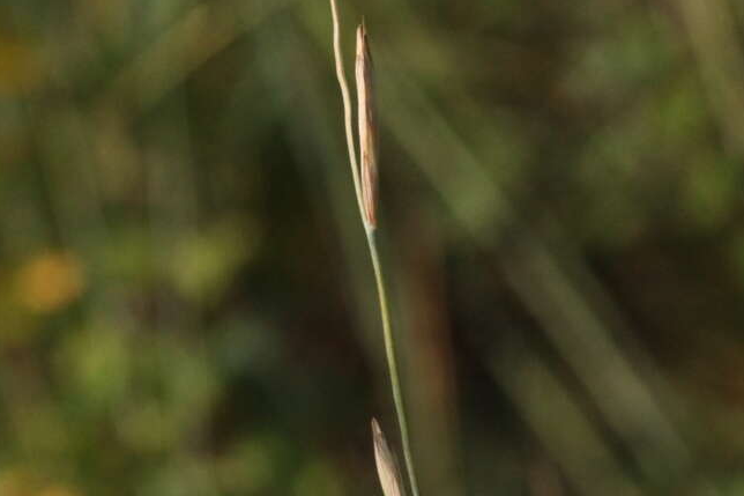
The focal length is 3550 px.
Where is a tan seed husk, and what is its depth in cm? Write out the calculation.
Pixel: (365, 128)
Edges: (361, 27), (372, 228)
Apparent size = √((372 - 361)² + (228 - 27)²) = 201 px
Physical size ≈ 1.4 cm
Distance = focal length × physical size / apparent size = 3550 × 1.4 / 201 = 24.7 cm
